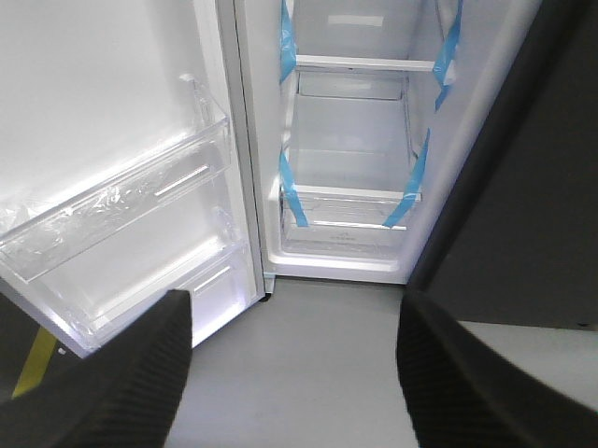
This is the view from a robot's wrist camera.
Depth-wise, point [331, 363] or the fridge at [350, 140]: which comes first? Point [331, 363].
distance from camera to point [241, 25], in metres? 0.542 metres.
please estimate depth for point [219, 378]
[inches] 42.8 inches.
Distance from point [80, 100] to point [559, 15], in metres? 0.523 metres.
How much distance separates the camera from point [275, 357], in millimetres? 1113 millimetres.
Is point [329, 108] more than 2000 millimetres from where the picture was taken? No.
